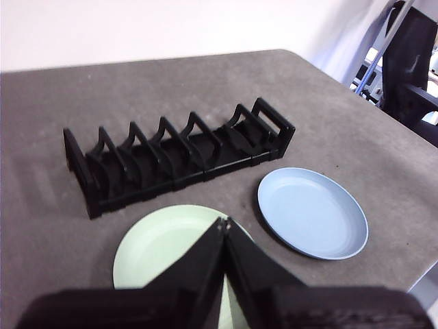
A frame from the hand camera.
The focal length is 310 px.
[request] What's the z-distance of the green plate located at 147,247 from the camera? (in centimeters)
[reply] 43.8
[request] From this vantage point, how far off is the point at 26,222? (in centimeters)
[reply] 43.0
[request] Which lies at the greater depth: the point at 266,45 or the point at 33,231?
[reply] point at 266,45
